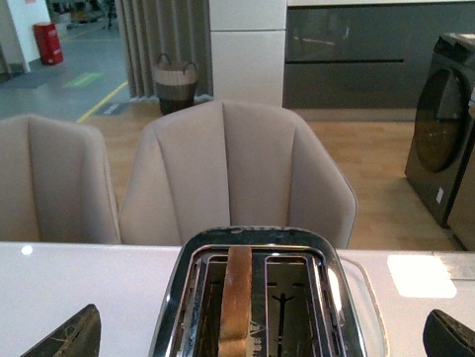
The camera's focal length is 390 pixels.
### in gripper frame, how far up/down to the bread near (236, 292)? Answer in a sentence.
The TCP, moving up or down in the gripper's frame to center on the bread near (236, 292), needs to go 10.5 cm down.

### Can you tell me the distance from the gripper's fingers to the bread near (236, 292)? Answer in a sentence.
The Euclidean distance from the gripper fingertips to the bread near (236, 292) is 17.7 cm.

